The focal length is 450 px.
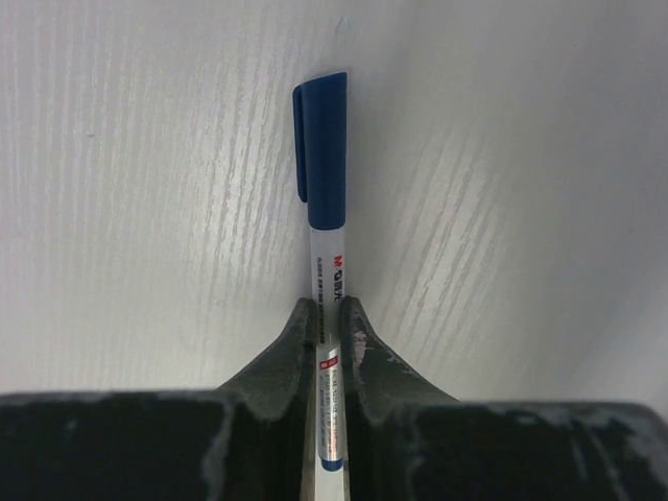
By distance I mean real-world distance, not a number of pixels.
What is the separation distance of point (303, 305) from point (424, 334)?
4.4 centimetres

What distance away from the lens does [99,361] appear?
16.2cm

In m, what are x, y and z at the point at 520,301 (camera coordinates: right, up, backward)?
(0.060, -0.016, -0.145)

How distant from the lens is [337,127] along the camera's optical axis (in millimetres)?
118

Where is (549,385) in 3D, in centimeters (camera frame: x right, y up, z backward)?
(7.7, -4.8, -16.0)

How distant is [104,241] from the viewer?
0.464 ft

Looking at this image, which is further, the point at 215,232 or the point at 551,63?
the point at 215,232

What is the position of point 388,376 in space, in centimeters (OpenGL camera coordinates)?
(1.0, -2.3, -8.4)

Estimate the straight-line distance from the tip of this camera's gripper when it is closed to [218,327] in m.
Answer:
0.039

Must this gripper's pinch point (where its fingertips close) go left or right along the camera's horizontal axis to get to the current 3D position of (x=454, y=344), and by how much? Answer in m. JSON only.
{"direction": "right", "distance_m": 0.042}

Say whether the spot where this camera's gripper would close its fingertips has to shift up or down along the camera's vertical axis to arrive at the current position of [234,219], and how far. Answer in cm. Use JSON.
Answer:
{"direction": "up", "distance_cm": 2.8}

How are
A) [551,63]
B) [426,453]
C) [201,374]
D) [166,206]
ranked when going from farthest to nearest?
[201,374], [166,206], [551,63], [426,453]

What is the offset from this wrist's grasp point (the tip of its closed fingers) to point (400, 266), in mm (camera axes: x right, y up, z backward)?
(22, 14, 8)

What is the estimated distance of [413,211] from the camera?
5.26 inches

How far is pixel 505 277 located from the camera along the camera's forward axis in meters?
0.142

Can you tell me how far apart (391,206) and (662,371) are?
0.375 ft

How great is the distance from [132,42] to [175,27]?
0.041 ft

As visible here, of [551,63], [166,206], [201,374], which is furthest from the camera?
[201,374]

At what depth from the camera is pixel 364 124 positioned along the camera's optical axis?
12.4 cm

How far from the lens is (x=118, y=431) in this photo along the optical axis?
0.034 m

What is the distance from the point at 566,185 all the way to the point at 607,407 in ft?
0.359

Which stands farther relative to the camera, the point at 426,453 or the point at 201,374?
the point at 201,374

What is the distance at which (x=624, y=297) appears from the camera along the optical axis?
0.471ft

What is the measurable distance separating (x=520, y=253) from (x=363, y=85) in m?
0.069

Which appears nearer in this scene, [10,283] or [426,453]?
[426,453]

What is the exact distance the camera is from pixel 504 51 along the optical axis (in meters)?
0.115
